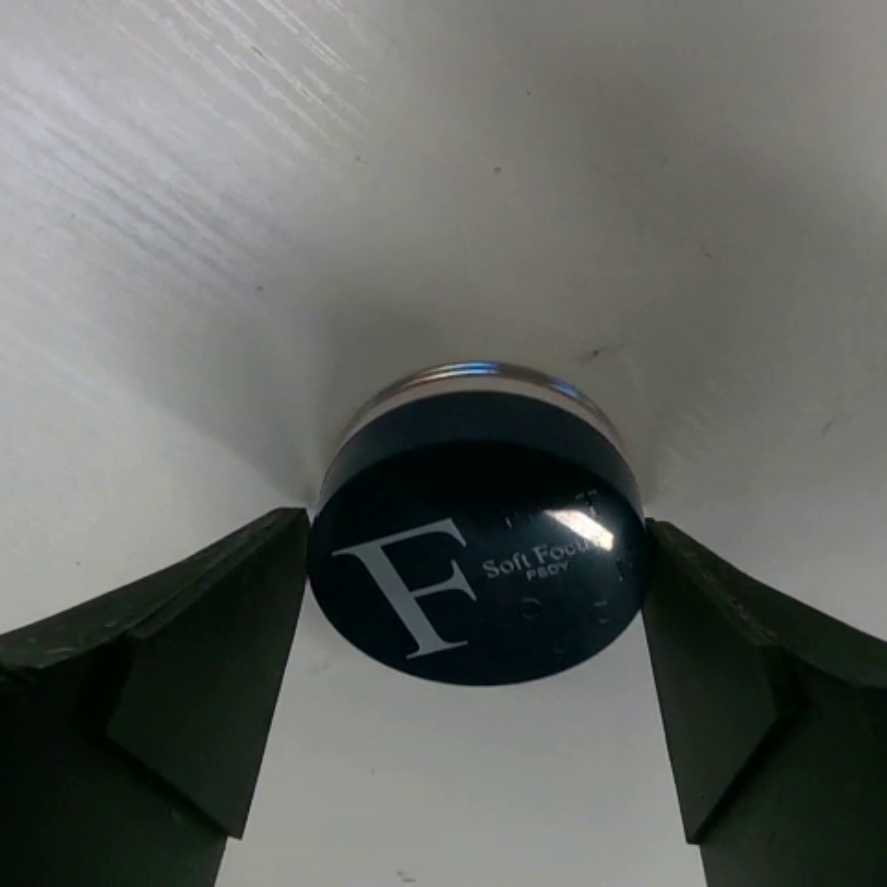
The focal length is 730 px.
The separation between the fingertips and the round black compact near (475, 562) measures 0.8 in.
